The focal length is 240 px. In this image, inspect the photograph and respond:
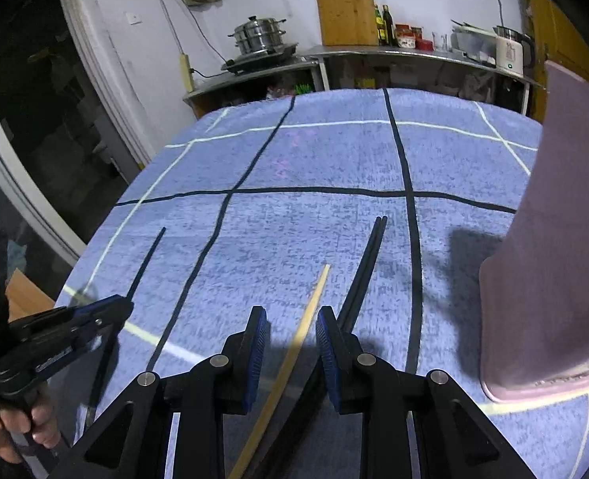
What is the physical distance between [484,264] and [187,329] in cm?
21.2

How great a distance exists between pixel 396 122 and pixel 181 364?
1.138 ft

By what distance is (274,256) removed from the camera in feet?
0.576

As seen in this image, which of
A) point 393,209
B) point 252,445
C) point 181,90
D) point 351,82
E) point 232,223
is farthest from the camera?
point 351,82

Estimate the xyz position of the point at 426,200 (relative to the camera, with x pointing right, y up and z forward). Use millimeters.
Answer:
(106, 33, 175)

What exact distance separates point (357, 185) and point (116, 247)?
27.5 cm

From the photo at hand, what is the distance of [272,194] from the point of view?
0.728 ft

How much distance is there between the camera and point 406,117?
0.923ft

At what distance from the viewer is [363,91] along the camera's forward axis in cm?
36.1

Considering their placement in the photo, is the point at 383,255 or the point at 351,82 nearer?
the point at 383,255

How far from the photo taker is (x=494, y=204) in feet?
0.518

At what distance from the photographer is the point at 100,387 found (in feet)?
0.410

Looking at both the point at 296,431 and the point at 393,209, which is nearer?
the point at 296,431

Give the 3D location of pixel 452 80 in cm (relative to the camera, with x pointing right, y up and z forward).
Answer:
(89.5, 91.7, 93.7)

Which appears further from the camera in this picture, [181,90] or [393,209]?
[181,90]

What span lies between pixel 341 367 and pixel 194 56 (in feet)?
5.198

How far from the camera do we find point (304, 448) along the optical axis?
0.292 feet

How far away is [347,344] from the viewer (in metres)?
0.087

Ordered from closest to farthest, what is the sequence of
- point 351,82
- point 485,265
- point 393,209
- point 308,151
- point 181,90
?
point 485,265 → point 393,209 → point 308,151 → point 181,90 → point 351,82

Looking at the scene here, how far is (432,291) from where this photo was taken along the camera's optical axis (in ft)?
0.425

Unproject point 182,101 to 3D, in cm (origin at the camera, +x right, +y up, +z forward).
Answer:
(-59.3, 75.4, 105.6)

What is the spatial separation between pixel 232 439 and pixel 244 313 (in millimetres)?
82
